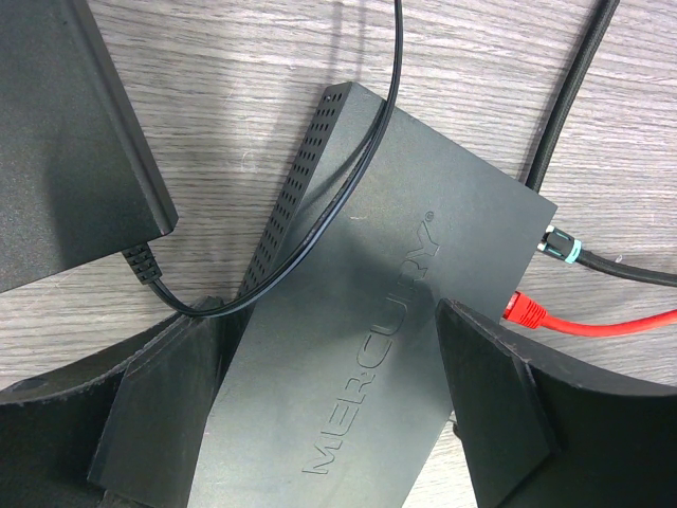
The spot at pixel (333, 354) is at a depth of 14.6 cm.
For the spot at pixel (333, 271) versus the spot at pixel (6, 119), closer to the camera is the spot at pixel (6, 119).
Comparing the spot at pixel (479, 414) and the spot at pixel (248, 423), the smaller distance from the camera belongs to the spot at pixel (479, 414).
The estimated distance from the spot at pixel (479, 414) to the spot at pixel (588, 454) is 4.5 cm.
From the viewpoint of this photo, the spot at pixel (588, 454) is 6.2 cm away.
